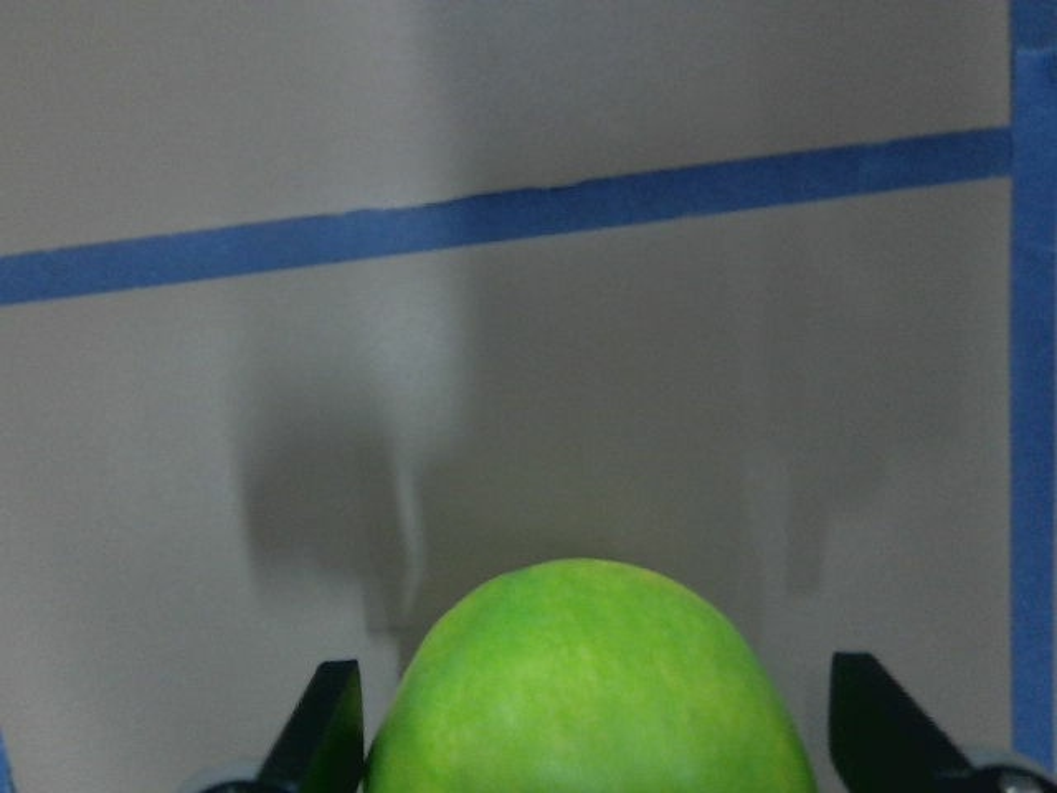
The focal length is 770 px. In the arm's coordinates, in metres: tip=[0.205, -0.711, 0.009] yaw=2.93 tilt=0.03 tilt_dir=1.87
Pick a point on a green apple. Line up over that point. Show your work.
Green apple: at (578, 676)
Where the gripper would land: (592, 674)
Error right in the picture ≈ -0.004 m
Error up in the picture ≈ 0.013 m
Picture right, in the arm's axes = (cos(yaw), sin(yaw)) = (cos(2.93), sin(2.93)) = (-0.978, 0.210)
Picture up, in the arm's axes = (-sin(yaw), cos(yaw)) = (-0.210, -0.978)
Move = error right * picture right + error up * picture up = -0.004 * (-0.978, 0.210) + 0.013 * (-0.210, -0.978) = (0.001, -0.014) m
New position = tip + move = (0.205, -0.711) + (0.001, -0.014) = (0.206, -0.725) m
Length of the move = sqrt(0.001^2 + (-0.014)^2) = 0.014 m
Lined up to begin with (within 0.02 m)? 0.014 < 0.02, so yes
